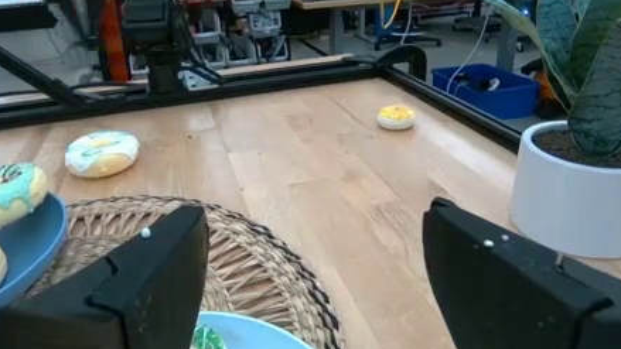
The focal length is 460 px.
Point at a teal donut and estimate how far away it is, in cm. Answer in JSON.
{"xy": [0, 185], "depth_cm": 36.1}
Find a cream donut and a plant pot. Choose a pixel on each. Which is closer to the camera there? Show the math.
Cream donut: pixel (103, 151), depth ≈ 51.6 cm
Plant pot: pixel (582, 205), depth ≈ 32.8 cm
Depths: 32.8 < 51.6
Closer to the camera: plant pot
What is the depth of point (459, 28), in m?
3.84
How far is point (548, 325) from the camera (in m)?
0.06
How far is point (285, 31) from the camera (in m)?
2.45
